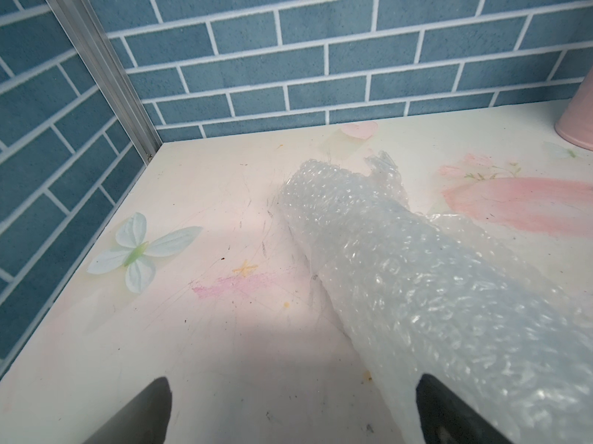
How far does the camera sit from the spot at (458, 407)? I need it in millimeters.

approx. 71 mm

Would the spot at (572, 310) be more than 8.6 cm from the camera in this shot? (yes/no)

yes

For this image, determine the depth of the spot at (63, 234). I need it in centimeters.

approx. 30.3 cm

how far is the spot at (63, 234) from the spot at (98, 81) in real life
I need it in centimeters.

approx. 21.0 cm

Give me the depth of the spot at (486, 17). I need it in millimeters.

approx. 329 mm

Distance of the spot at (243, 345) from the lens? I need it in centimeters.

approx. 17.8 cm

